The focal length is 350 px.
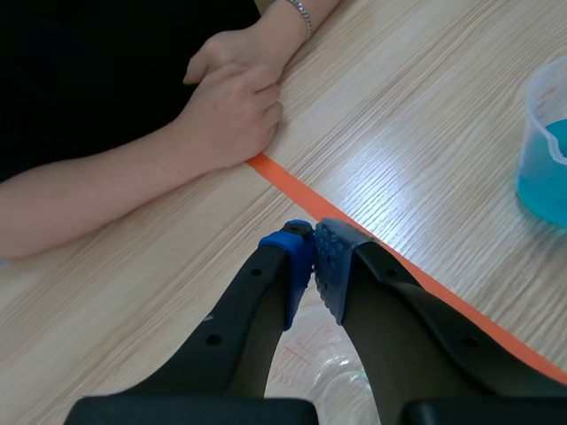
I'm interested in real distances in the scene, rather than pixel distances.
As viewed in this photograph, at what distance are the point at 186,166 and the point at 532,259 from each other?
0.310 meters

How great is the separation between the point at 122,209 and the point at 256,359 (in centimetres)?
34.6

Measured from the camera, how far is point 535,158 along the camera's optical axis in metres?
0.207

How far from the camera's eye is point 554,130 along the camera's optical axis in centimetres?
24.6

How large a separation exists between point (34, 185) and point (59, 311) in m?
0.131

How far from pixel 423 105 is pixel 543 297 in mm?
199

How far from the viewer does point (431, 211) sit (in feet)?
0.909

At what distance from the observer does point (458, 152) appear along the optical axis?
29.7 cm

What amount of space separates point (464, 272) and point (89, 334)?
325 millimetres

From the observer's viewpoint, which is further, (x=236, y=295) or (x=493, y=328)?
(x=493, y=328)

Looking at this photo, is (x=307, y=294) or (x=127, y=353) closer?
(x=307, y=294)

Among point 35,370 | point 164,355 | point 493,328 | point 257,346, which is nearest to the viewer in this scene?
point 257,346

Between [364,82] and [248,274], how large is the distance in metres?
0.353

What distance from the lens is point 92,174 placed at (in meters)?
0.353

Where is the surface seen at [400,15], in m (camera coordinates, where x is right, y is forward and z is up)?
(0.139, 0.420, 0.249)

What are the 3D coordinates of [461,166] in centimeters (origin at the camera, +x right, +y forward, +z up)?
(14.6, 28.9, 4.4)

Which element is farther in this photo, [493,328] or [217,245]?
[217,245]

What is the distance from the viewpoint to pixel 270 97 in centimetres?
35.7

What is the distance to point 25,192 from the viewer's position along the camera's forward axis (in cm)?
35.0

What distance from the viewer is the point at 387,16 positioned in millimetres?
426

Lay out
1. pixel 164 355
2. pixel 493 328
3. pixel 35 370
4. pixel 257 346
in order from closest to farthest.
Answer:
pixel 257 346 → pixel 493 328 → pixel 164 355 → pixel 35 370

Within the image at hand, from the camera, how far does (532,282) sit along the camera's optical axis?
0.228m

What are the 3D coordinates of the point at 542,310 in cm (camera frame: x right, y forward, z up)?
(16.2, 21.8, -5.8)
